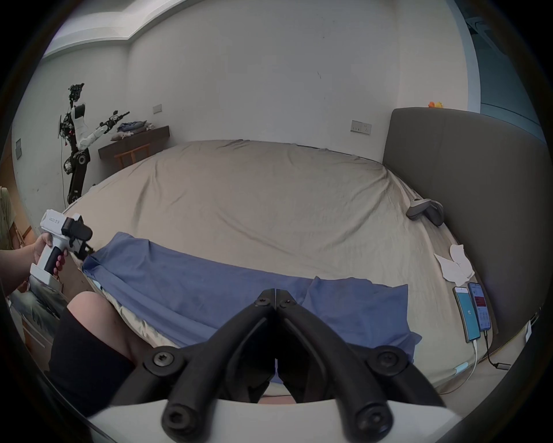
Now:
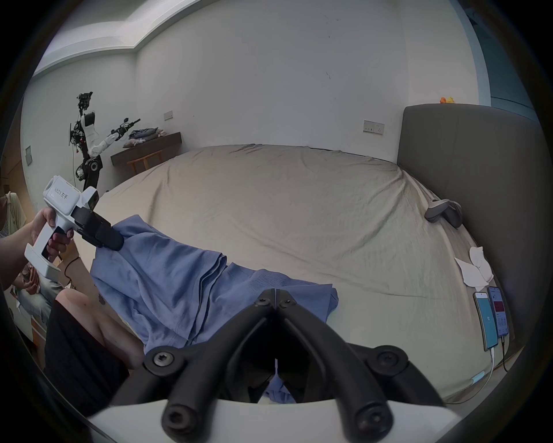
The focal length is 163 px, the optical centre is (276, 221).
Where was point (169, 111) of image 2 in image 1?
[158, 104]
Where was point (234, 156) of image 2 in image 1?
[221, 151]
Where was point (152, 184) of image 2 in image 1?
[140, 179]
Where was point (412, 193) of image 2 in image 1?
[395, 192]
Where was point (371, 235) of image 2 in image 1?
[352, 230]
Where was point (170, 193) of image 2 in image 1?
[158, 188]
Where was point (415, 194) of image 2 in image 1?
[398, 193]
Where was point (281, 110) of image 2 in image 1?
[270, 106]
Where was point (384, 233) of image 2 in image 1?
[365, 229]
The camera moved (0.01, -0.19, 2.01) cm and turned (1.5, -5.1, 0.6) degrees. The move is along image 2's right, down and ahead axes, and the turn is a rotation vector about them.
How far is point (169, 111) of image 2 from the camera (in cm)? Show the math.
Match in image 1: (158, 104)
Lens distortion: too large to triangulate
Depth ≈ 138.4 cm
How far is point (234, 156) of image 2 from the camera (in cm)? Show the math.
Match in image 1: (221, 151)
Lens distortion: too large to triangulate
Depth ≈ 106.3 cm
